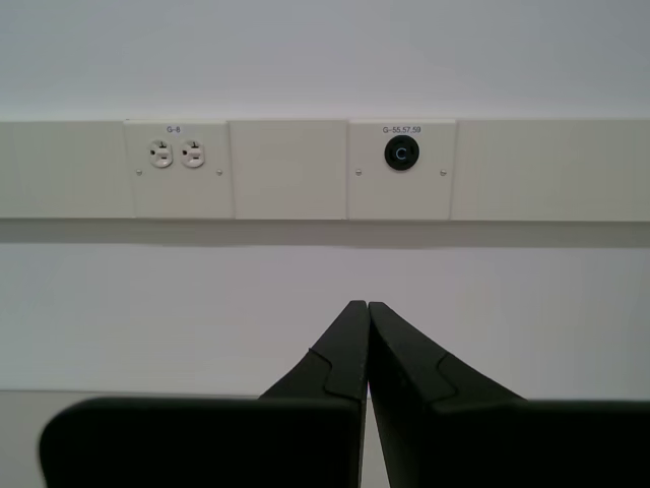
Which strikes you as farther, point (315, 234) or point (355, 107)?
point (315, 234)

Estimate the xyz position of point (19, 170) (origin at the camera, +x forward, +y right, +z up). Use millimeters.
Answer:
(467, -374, 91)

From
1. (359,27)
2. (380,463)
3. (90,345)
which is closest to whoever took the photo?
(359,27)

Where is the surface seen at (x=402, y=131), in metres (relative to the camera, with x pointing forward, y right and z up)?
(0.445, 0.078, 0.129)

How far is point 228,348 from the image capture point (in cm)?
58.6

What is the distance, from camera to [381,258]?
539 millimetres

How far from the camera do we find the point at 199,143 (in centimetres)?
45.3

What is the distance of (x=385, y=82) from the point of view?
459 millimetres

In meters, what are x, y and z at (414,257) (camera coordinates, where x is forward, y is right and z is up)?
(0.538, 0.110, -0.015)

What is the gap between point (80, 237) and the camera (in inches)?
21.18

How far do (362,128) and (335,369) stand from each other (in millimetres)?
409

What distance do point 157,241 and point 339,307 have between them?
0.27 m

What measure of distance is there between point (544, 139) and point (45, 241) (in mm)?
656

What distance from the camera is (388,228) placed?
52.6 cm

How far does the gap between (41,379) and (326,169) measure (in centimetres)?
55.6

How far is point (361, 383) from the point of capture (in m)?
0.06

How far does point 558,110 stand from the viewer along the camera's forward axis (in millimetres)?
463

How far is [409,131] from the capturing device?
445 mm

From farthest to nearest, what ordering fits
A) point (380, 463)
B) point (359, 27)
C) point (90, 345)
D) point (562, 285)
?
point (90, 345) → point (562, 285) → point (380, 463) → point (359, 27)

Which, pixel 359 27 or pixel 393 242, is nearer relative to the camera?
pixel 359 27

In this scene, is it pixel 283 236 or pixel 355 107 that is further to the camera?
pixel 283 236

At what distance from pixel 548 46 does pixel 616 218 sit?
0.22m

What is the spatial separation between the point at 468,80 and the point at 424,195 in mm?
142
